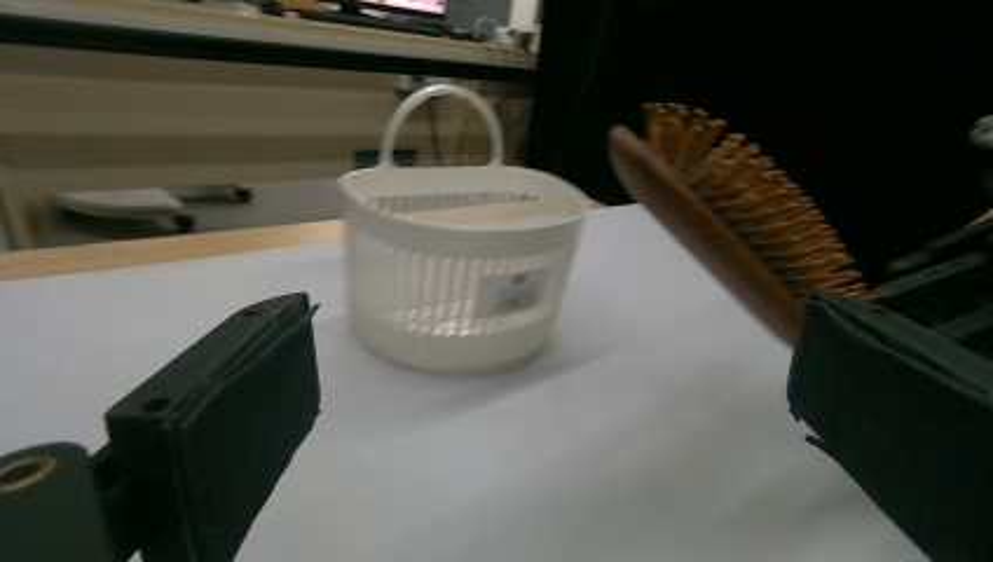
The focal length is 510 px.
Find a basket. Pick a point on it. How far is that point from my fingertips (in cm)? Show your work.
Where the fingertips would meet: at (540, 314), depth ≈ 11.4 cm
Basket: at (464, 230), depth ≈ 26.6 cm
Ahead = object depth - fingertip depth = 26.6 - 11.4 = 15.2 cm
Right of the fingertips ≈ -2.7 cm
Down from the fingertips ≈ -3.4 cm
Straight-line distance = sqrt(ahead^2 + right^2 + down^2) = sqrt(15.2^2 + (-2.7)^2 + (-3.4)^2) = 15.8 cm
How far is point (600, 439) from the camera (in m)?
0.288
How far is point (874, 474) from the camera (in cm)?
7.6
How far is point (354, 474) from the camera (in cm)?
24.2
